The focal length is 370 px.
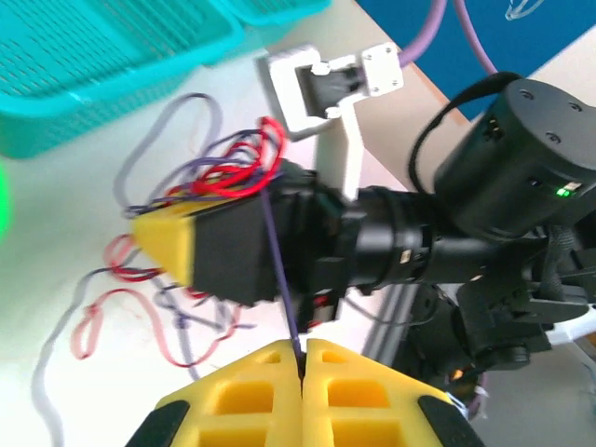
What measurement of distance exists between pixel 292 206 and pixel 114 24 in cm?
38.0

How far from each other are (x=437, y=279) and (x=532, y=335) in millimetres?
171

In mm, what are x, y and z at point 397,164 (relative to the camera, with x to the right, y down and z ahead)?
(181, -107, 670)

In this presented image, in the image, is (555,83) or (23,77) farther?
(555,83)

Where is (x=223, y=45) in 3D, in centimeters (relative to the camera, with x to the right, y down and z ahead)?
(-7.1, -17.0, 34.7)

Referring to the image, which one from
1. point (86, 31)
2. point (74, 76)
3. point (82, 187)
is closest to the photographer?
point (82, 187)

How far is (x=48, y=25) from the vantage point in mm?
369

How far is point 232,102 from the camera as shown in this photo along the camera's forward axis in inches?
18.72

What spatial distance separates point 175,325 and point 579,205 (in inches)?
11.20

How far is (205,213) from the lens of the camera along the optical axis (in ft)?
0.532

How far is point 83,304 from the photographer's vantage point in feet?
0.887

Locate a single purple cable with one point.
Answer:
[277, 270]

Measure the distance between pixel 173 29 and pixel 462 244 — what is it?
36.8 cm

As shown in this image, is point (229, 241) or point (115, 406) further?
point (115, 406)

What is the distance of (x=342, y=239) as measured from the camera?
15.9 centimetres

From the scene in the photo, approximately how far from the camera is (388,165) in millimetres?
678

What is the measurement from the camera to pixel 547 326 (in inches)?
12.39

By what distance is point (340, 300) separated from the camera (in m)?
0.173
